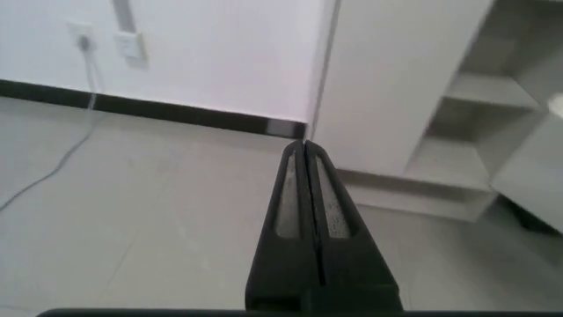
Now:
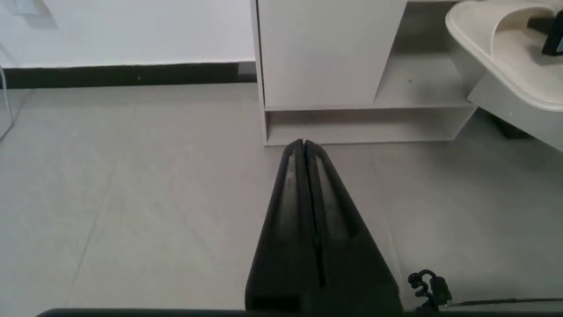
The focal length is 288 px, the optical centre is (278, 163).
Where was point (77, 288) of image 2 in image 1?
[111, 291]
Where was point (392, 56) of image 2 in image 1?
[425, 137]
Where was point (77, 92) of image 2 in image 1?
[144, 121]
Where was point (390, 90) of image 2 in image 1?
[419, 165]
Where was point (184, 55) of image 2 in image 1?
[242, 106]
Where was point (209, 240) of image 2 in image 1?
[238, 271]
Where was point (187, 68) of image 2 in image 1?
[242, 117]
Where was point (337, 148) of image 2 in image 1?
[364, 209]
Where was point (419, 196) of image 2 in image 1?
[437, 268]
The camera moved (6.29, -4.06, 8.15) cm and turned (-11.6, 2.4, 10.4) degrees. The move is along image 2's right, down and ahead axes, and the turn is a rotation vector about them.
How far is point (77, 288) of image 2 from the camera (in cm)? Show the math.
Same point in image 1: (111, 291)
Lens distortion: small
Without the rotation = (111, 291) rotated by (11.6, -2.4, -10.4) degrees = (128, 255)
Disparity in x = 128 - 77 = 51 px
Pixels from centre = 128 - 278 = -150 px
Depth = (focal length * move right - pixels from centre * move ahead) / disparity = (288 * 6.29 - (-150) * 8.15) / 51 = (1811.52 - (-1222.5)) / 51 = 3034.02 / 51 = 59.5 cm
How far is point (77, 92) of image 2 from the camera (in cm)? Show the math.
Same point in image 1: (144, 121)
Lens distortion: small
Without the rotation = (144, 121) rotated by (11.6, -2.4, -10.4) degrees = (112, 86)
Disparity in x = 112 - 77 = 35 px
Pixels from centre = 112 - 278 = -166 px
Depth = (focal length * move right - pixels from centre * move ahead) / disparity = (288 * 6.29 - (-166) * 8.15) / 35 = (1811.52 - (-1352.9)) / 35 = 3164.42 / 35 = 90.4 cm
